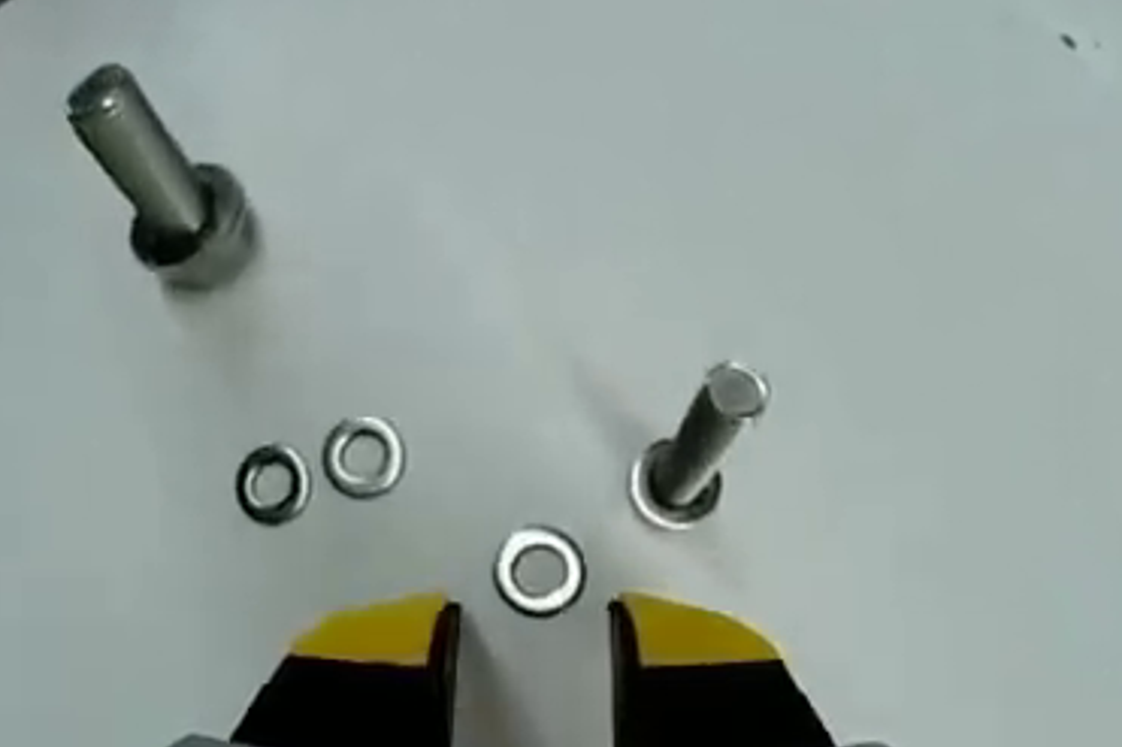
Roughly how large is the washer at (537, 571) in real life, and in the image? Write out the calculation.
Physical size: about 1.9 cm
Opposite edges: (494, 571), (585, 571)
Size in the image = 585 - 494 = 91 px
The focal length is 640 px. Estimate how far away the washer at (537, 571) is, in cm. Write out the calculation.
Distance = focal length * physical size / size in the image = 640 * 1.9 / 91 = 13.4 cm
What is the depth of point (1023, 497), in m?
0.118
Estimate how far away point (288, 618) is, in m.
0.125
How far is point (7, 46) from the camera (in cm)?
27.6
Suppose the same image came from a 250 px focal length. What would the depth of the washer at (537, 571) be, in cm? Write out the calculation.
Distance = focal length * physical size / size in the image = 250 * 1.9 / 91 = 5.2 cm
